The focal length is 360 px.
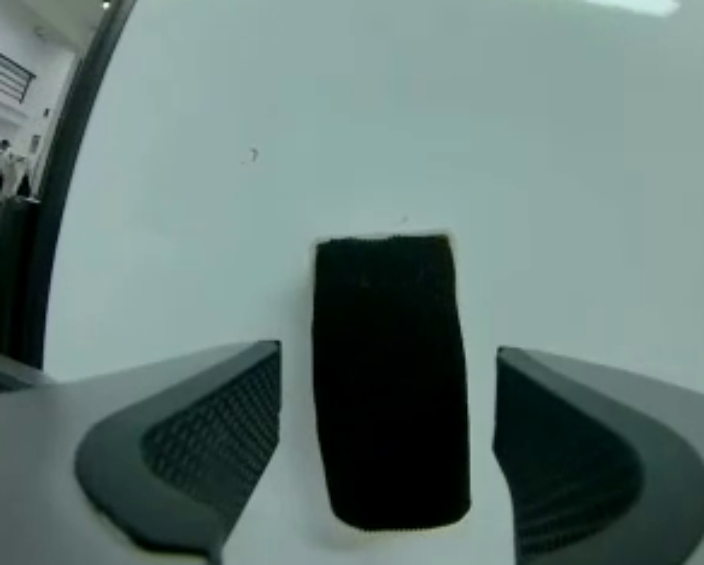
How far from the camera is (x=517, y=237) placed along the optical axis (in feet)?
0.48

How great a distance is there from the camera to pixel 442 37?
0.14m

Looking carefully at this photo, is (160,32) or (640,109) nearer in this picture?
(640,109)

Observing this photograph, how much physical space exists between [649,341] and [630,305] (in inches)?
0.85

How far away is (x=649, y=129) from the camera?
0.439ft

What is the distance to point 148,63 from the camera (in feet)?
0.52

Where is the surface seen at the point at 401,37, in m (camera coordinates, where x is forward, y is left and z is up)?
(0.144, -0.022, 0.114)

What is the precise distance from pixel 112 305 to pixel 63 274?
0.118ft

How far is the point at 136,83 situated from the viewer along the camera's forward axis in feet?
0.52

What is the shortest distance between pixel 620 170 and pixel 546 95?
0.168ft

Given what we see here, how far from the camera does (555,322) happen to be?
0.481ft

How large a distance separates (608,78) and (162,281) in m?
0.24

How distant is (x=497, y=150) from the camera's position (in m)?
0.14

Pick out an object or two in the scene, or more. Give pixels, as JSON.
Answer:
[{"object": "eraser", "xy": [394, 382]}]

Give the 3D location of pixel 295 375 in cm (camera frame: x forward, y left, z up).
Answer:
(16.0, 2.4, -4.0)

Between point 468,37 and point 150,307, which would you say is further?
point 150,307

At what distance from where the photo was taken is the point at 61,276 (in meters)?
0.17
